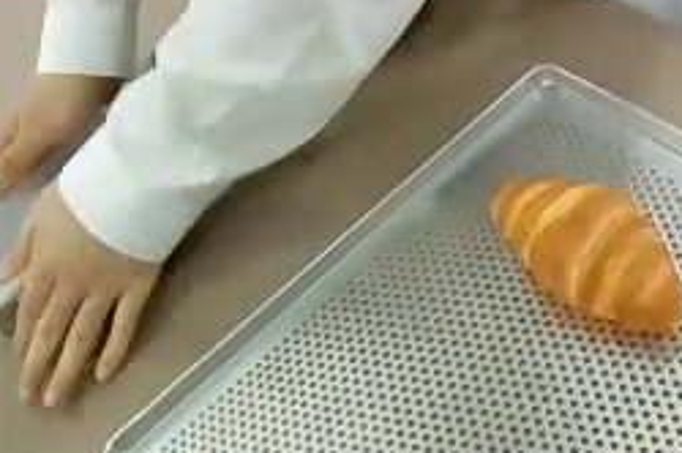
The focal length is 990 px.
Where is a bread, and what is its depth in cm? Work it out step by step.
Location: (582, 238)
Edge pixels: (571, 306), (613, 190)
Size in pixels = √((613 - 571)² + (306 - 190)²) = 123 px
Physical size ≈ 7.0 cm
Depth = focal length · physical size / size in pixels = 990 · 7.0 / 123 = 56.3 cm
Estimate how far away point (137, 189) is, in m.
0.625
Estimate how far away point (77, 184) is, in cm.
64.4
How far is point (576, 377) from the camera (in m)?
0.528
